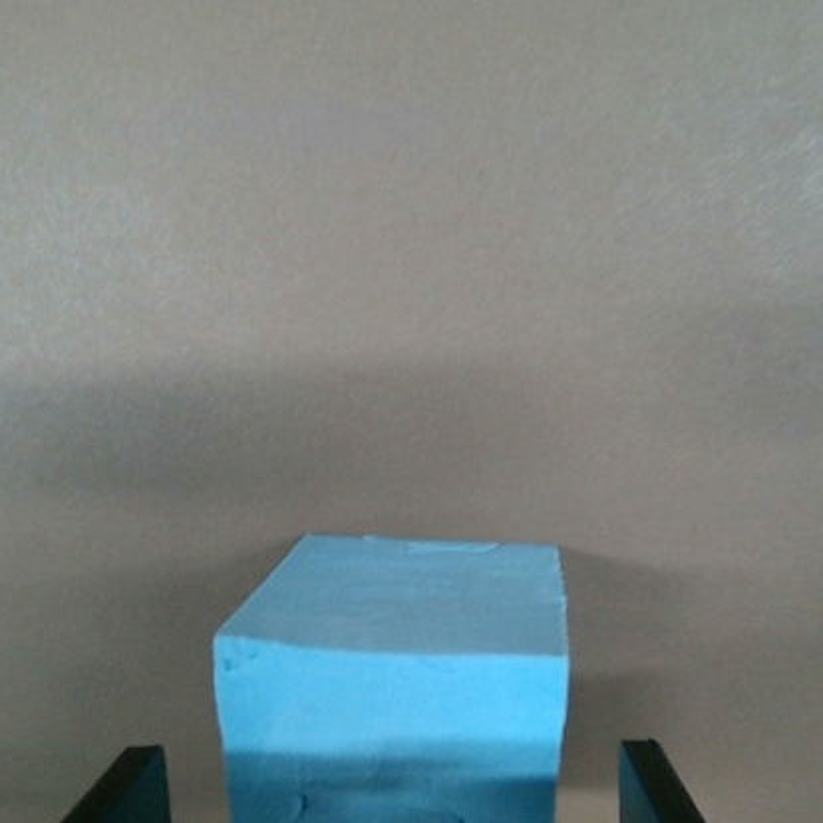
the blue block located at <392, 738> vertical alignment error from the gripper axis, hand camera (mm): 21 up
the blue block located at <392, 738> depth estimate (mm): 127
